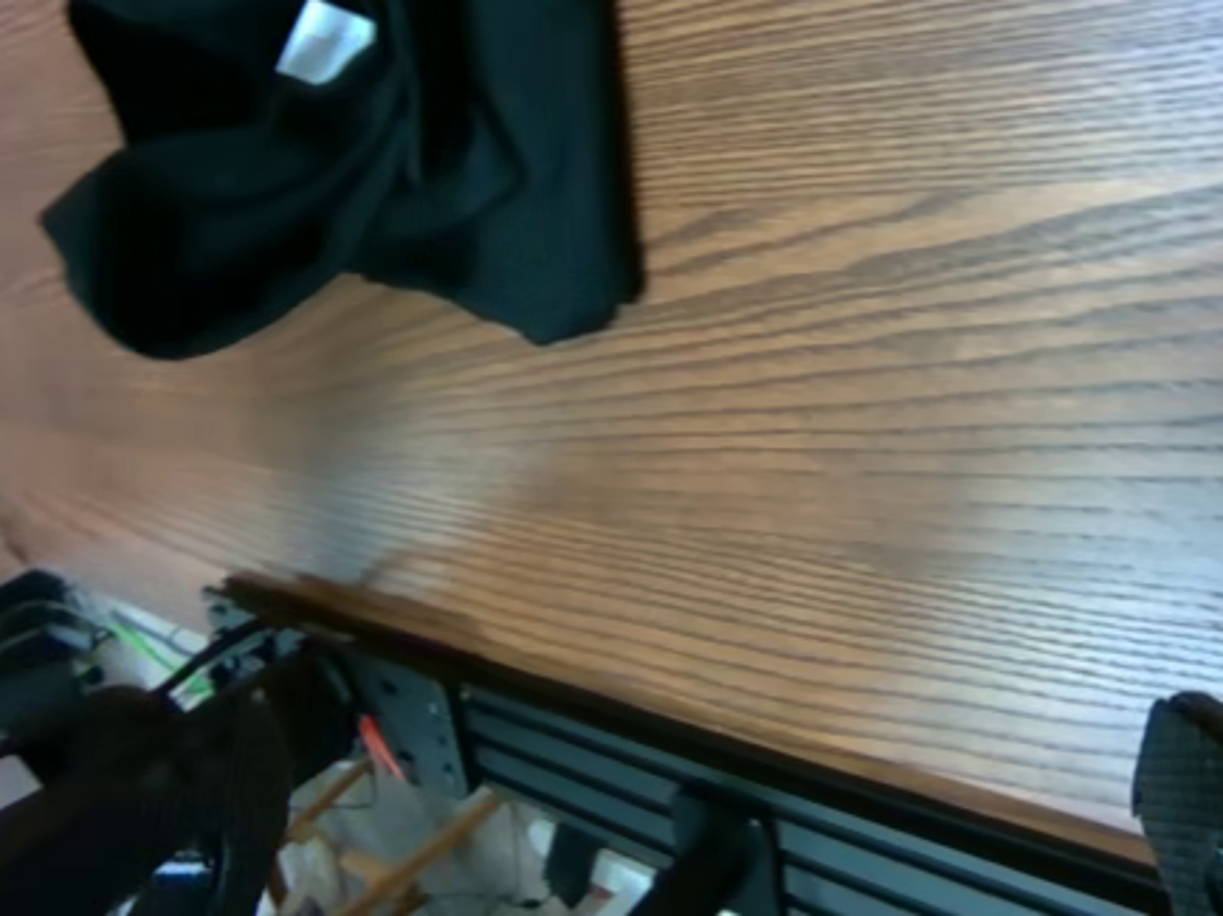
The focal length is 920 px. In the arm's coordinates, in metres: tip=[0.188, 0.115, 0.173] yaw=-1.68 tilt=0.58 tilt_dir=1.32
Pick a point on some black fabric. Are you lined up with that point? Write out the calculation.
Black fabric: pixel (424, 173)
Where the gripper would land: (1102, 336)
Gap right in the picture ≈ -0.226 m
Gap up in the picture ≈ 0.031 m
Picture right, in the arm's axes = (cos(yaw), sin(yaw)) = (cos(-1.68), sin(-1.68)) = (-0.109, -0.994)
Picture up, in the arm's axes = (-sin(yaw), cos(yaw)) = (0.994, -0.109)
Move = gap right · picture right + gap up · picture up = -0.226 · (-0.109, -0.994) + 0.031 · (0.994, -0.109) = (0.055, 0.221) m
Target = tip + move = (0.188, 0.115) + (0.055, 0.221) = (0.243, 0.336) m
Distance to move = √(0.055² + 0.221²) = 0.228 m
Lined up (within 0.02 m)? 0.228 ≥ 0.02, so no
